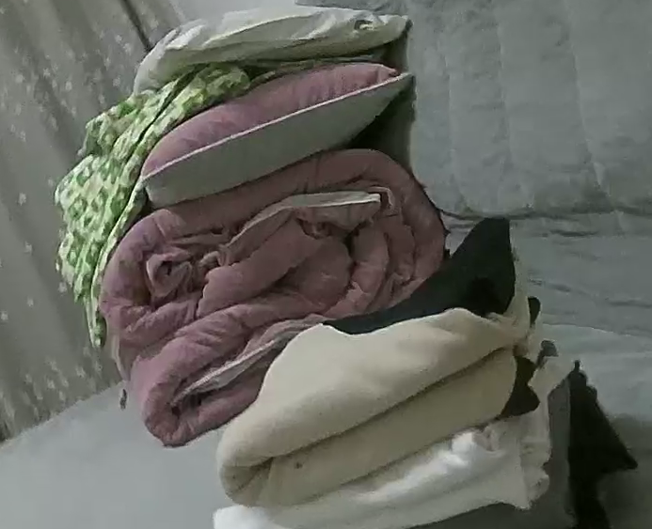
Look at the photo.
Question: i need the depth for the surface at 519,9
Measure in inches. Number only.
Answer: 28.9

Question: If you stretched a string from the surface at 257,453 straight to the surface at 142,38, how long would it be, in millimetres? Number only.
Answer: 2349

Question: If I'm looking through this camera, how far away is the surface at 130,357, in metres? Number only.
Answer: 1.011

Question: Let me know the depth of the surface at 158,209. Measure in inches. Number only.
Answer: 38.3

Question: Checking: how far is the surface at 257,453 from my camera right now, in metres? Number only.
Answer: 0.377

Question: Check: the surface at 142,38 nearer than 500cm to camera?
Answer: yes

